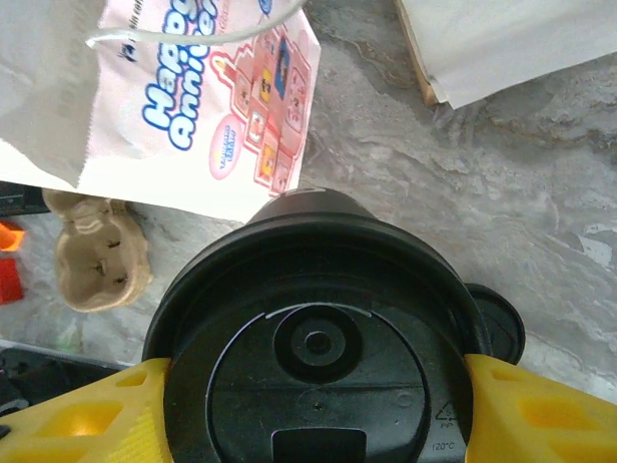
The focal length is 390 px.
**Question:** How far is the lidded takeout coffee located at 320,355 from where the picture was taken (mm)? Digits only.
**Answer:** 84

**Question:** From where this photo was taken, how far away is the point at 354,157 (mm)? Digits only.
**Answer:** 440

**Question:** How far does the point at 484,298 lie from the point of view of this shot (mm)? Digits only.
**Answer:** 354

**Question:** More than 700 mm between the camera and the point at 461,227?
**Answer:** no

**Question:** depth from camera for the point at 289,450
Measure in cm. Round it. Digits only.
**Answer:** 9

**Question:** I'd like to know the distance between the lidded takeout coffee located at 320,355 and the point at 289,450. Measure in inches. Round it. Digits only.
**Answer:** 1

